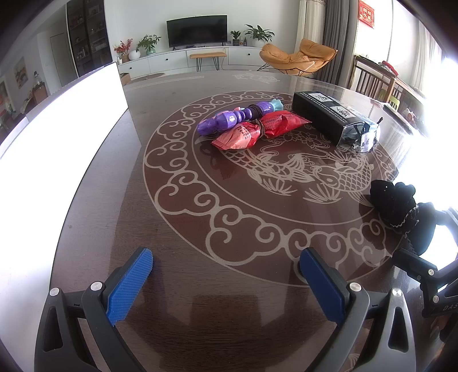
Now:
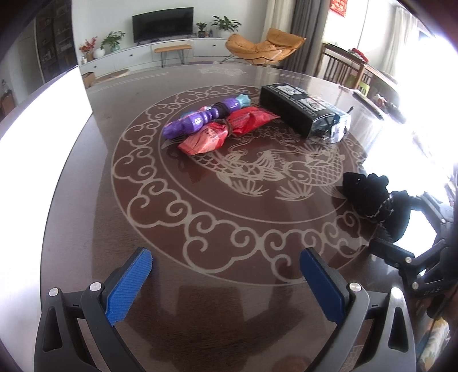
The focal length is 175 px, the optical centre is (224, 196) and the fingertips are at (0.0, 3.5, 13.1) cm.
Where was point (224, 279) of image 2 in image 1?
[244, 273]
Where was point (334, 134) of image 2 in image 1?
[364, 143]
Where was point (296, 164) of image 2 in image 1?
[325, 169]
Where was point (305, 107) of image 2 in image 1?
[336, 114]
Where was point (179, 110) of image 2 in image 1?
[214, 110]
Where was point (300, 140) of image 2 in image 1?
[331, 146]
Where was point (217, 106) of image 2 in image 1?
[250, 107]
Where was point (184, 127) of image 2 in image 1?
[218, 123]
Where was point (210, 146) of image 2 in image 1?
[243, 143]
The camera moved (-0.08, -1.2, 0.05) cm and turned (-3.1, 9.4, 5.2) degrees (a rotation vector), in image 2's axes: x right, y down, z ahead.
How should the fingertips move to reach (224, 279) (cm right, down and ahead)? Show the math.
Same point in image 1: (244, 273)
Lens distortion: too large to triangulate
Estimated depth ≈ 10.7 cm
Right of the camera ≈ 0.0 cm
Down from the camera ≈ 5.4 cm
Offset = (right, down, depth) - fingertips = (0.0, 5.4, 10.7) - (0.0, 3.5, 13.1) = (0.0, 1.9, -2.4) cm
Between the fingers? maybe
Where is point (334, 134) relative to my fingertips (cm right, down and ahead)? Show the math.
Same point in image 1: (364, 143)
Lens distortion: too large to triangulate
Estimated depth ≈ 20.3 cm
Right of the camera ≈ 15.7 cm
Down from the camera ≈ -9.0 cm
Offset = (right, down, depth) - fingertips = (15.7, -9.0, 20.3) - (0.0, 3.5, 13.1) = (15.7, -12.5, 7.2) cm
Between the fingers? no
